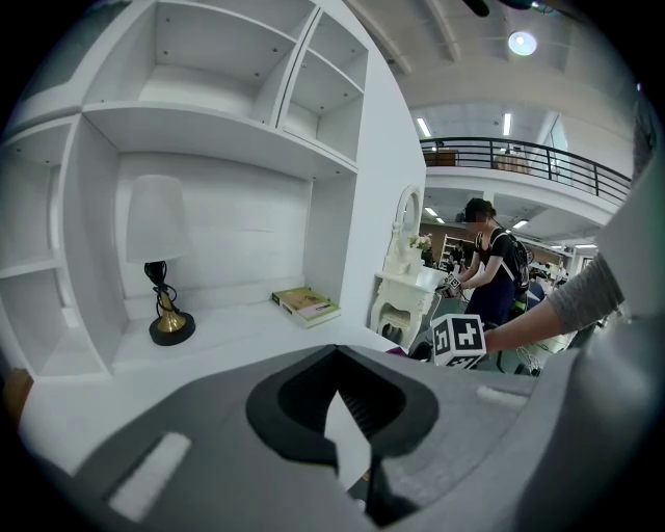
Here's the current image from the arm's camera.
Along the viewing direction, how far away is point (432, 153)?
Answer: roughly 295.2 cm
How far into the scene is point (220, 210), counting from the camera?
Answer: roughly 42.0 cm
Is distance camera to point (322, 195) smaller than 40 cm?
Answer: no
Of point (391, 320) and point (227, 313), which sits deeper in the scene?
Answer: point (391, 320)
